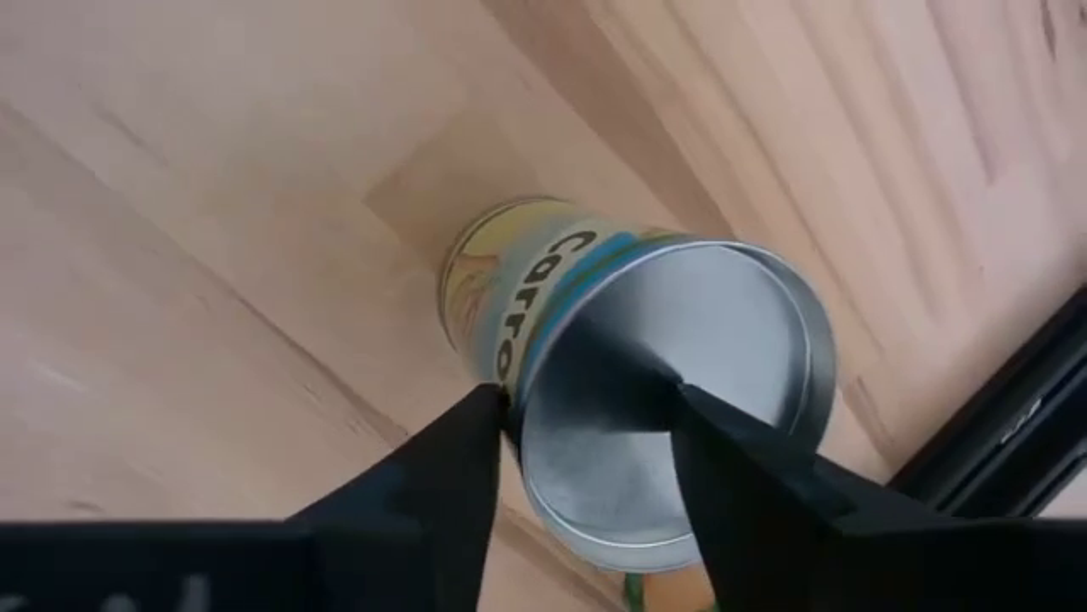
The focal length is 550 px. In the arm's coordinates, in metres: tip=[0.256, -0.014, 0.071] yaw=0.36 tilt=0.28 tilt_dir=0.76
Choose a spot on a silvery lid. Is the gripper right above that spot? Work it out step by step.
Silvery lid: at (717, 337)
Spot straight below the gripper: (591, 404)
Gap right in the picture ≈ 0.023 m
Gap up in the picture ≈ 0.014 m
Picture right, in the arm's axes = (cos(yaw), sin(yaw)) = (cos(0.36), sin(0.36)) = (0.936, 0.352)
Picture up, in the arm's axes = (-sin(yaw), cos(yaw)) = (-0.352, 0.936)
Move = gap right * picture right + gap up * picture up = 0.023 * (0.936, 0.352) + 0.014 * (-0.352, 0.936) = (0.017, 0.021) m
New position = tip + move = (0.256, -0.014) + (0.017, 0.021) = (0.273, 0.007) m
Length of the move = sqrt(0.017^2 + 0.021^2) = 0.027 m
Lined up (within 0.02 m)? 0.027 >= 0.02, so no
